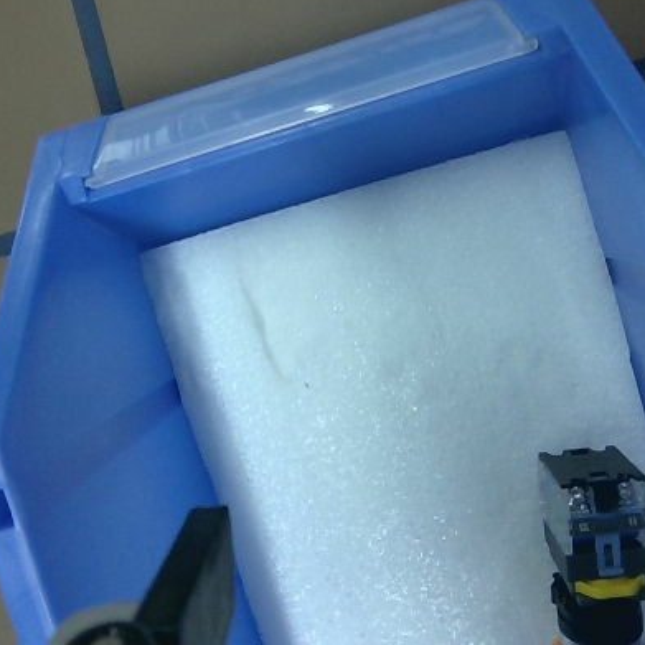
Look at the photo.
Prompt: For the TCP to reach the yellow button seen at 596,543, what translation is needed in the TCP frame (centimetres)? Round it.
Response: 6 cm to the right, 5 cm down, 9 cm forward

